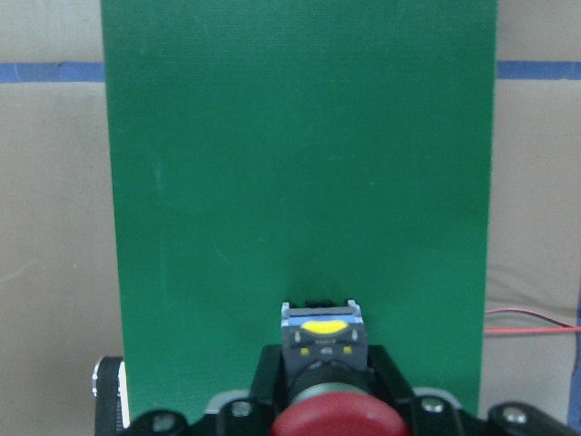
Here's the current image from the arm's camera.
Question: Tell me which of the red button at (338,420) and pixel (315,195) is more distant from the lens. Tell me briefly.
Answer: Probably pixel (315,195).

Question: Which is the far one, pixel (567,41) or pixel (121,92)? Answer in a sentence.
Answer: Pixel (567,41) is further away.

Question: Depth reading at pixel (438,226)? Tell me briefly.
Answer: Looks like 17.0 cm.

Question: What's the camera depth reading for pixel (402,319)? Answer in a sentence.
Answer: I'd say 17.6 cm.

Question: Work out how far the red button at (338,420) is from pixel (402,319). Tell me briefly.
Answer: About 7.1 cm apart.

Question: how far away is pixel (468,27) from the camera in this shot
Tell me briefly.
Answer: 16.0 cm from the camera.

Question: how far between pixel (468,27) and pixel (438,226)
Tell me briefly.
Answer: roughly 7.7 cm

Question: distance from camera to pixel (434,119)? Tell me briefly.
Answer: Depth: 16.5 cm.

